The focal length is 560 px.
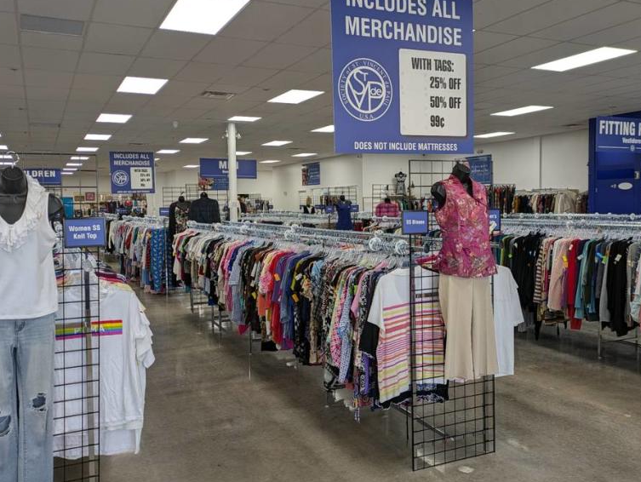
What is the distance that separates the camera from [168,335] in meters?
7.26

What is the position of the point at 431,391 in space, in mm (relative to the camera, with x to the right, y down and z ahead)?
(713, 965, 3577)

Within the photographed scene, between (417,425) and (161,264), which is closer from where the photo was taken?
(417,425)

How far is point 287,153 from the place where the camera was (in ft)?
64.3

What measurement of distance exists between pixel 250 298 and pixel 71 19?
315cm

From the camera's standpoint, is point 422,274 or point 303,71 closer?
point 422,274

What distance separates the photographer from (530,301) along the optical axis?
5951 mm

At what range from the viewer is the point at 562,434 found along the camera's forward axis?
3939mm

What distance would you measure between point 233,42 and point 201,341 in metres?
3.55

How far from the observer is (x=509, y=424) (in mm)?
4159

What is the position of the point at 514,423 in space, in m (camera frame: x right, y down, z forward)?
(1.46, 1.38, 4.17)

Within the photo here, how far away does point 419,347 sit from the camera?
351cm

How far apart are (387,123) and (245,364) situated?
3.42 metres

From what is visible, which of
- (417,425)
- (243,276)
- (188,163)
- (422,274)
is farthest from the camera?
(188,163)

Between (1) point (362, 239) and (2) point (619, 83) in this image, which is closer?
(1) point (362, 239)

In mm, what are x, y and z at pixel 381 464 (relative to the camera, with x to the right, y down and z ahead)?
(397, 1442, 3609)

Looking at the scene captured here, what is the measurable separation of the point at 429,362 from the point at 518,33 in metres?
4.34

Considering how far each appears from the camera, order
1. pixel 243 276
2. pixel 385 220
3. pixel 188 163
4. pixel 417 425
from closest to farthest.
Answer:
pixel 417 425 → pixel 243 276 → pixel 385 220 → pixel 188 163

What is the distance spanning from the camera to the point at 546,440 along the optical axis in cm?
385

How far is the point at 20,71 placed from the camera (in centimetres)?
732

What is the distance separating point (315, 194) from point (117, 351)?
2214 cm

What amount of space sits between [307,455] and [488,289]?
164 centimetres

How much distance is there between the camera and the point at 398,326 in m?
3.42
